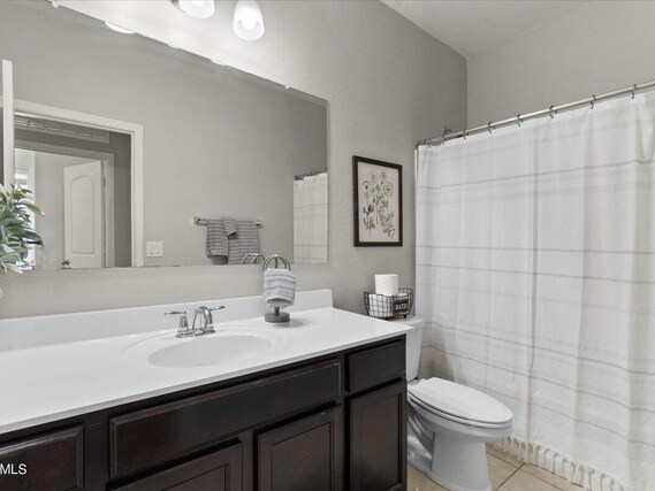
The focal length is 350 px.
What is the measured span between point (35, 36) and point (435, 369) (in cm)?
258

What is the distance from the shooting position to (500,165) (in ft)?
6.68

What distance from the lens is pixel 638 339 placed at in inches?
63.6

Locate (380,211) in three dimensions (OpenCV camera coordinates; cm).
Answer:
(32, -21, 218)

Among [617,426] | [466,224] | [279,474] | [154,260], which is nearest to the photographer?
[279,474]

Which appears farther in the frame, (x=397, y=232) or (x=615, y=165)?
(x=397, y=232)

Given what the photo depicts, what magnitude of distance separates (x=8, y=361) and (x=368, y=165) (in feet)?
5.94

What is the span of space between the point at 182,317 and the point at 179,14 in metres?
1.24

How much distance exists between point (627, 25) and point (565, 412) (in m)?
2.21

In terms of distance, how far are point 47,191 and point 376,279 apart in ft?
5.06

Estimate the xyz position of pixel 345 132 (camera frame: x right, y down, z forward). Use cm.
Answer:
(10, -64, 200)

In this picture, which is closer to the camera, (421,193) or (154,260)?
(154,260)

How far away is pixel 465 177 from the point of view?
7.15ft

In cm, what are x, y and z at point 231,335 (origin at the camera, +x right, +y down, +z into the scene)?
(-37, 35, 135)

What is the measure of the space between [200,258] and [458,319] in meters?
1.57

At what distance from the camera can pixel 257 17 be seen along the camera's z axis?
154 cm

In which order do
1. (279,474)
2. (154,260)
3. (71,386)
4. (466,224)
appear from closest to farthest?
(71,386)
(279,474)
(154,260)
(466,224)

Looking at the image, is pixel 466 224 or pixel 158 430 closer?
pixel 158 430

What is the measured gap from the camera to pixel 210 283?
1.52m

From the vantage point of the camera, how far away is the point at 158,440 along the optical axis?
0.83 meters

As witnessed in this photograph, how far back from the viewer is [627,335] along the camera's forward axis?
162 centimetres

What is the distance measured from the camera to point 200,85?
1.50m

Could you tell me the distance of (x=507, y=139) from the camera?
2.00 meters
